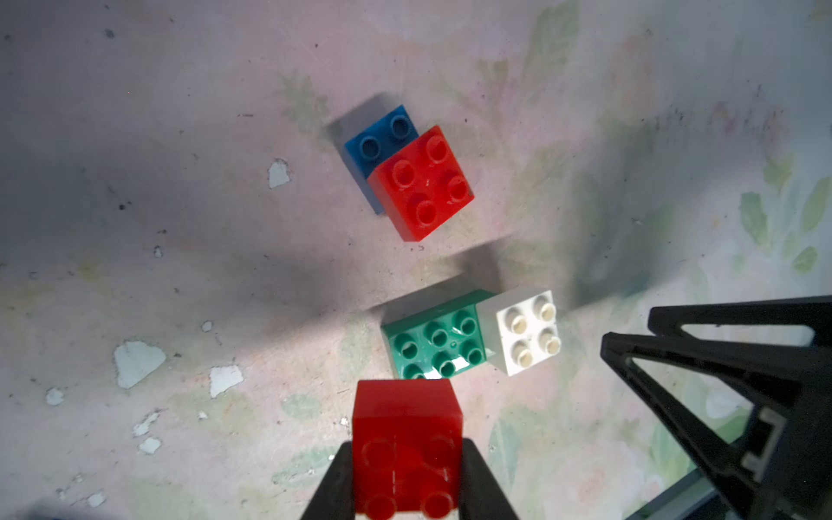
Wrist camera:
- how much further does the gripper need to advance to be level with the green brick at pixel [434, 340]
Measure in cm. Number only.
= 5.3
- Compared with the jaws, is the green brick at pixel [434, 340] on the left or the right?
= right
- Move the end effector until it points at the red lego brick at pixel [405, 412] — how far in each direction, sideways and vertical (cm)?
= 0.0 left, 2.1 up
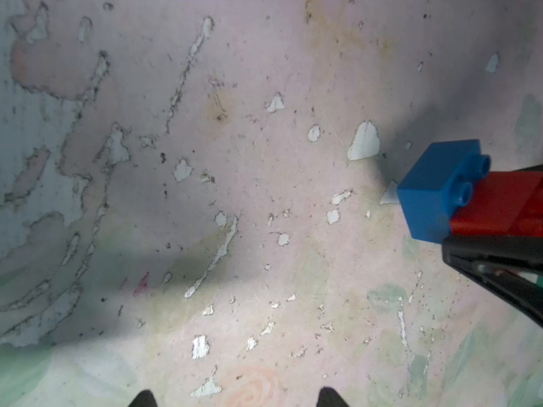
- how much further does the gripper need to advance to be level with the blue brick at pixel [435, 189]
Measure in cm. Number only.
= 4.9
- Compared with the jaws, is the red lego brick at pixel [511, 206] on the left or the right?
= right
- Move the end effector until it points at the blue brick at pixel [435, 189] — how far in each direction, sideways and vertical (cm)?
= 8.4 right, 5.3 up
